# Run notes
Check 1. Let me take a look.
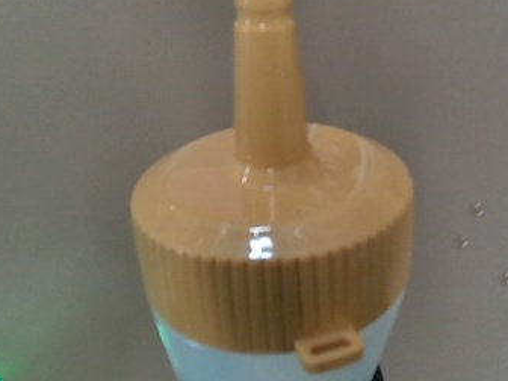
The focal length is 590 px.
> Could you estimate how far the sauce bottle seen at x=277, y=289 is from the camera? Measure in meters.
0.092 m
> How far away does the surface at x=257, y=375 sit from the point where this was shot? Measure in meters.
0.102 m
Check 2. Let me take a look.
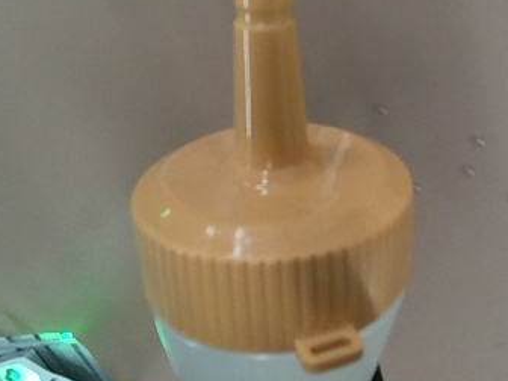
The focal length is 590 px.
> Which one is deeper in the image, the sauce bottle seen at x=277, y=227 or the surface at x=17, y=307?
the surface at x=17, y=307
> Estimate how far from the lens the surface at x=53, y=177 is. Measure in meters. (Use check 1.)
0.480 m
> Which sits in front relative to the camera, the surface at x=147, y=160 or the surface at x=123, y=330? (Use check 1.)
the surface at x=147, y=160
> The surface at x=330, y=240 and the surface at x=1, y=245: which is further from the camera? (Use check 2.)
the surface at x=1, y=245
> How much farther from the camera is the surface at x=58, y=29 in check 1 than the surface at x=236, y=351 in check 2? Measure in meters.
0.329 m
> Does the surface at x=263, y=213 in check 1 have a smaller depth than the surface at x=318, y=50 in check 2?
yep
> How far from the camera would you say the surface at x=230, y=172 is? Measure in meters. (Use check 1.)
0.104 m
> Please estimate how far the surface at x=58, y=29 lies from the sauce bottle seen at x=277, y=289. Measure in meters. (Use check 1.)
0.387 m
